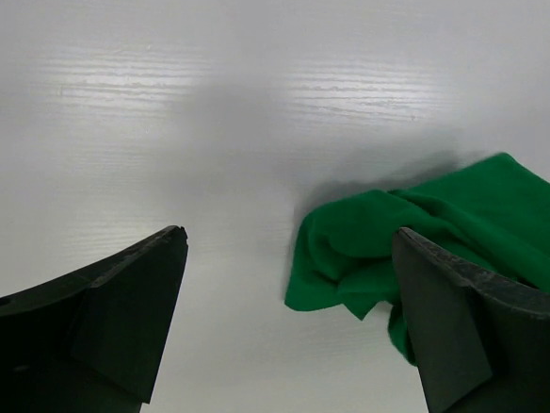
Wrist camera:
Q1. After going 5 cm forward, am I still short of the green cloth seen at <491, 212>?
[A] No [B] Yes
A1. B

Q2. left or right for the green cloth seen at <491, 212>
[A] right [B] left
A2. A

